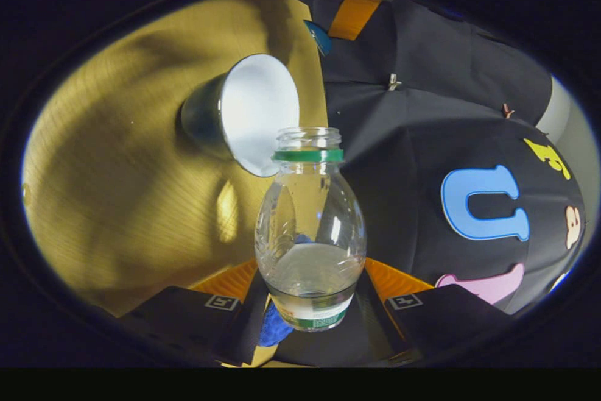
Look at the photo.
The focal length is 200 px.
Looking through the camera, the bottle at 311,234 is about 9.3 centimetres away.
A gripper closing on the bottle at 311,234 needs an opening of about 5.8 centimetres.
